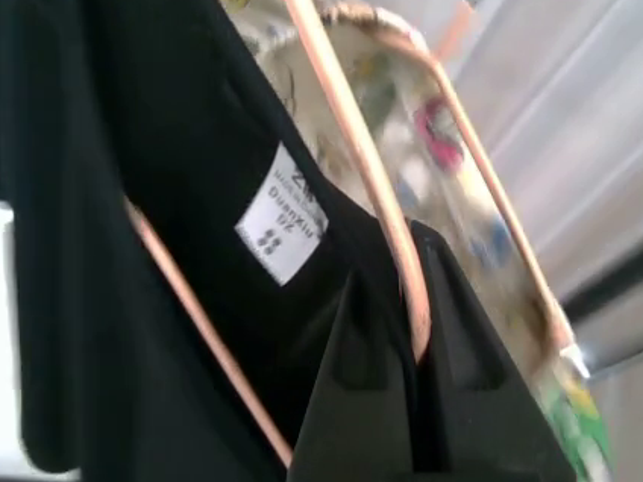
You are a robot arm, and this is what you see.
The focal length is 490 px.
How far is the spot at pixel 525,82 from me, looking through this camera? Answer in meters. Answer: Roughly 0.721 m from the viewpoint.
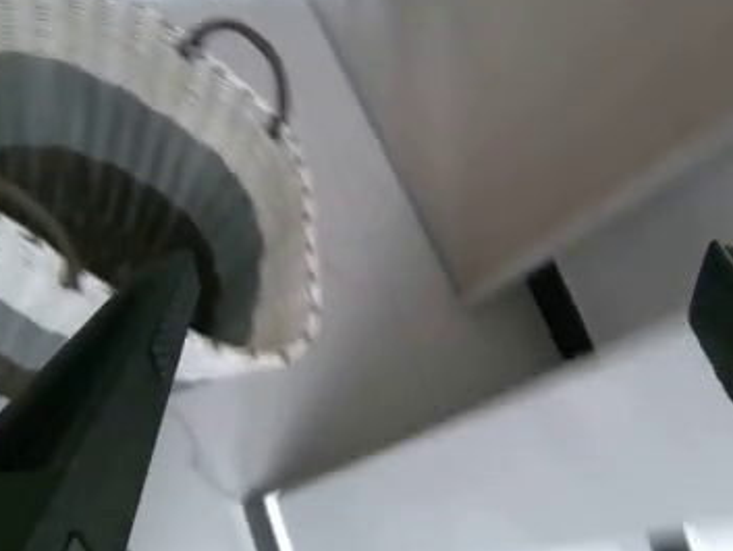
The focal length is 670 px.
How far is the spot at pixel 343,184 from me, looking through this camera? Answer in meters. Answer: Roughly 1.300 m from the viewpoint.
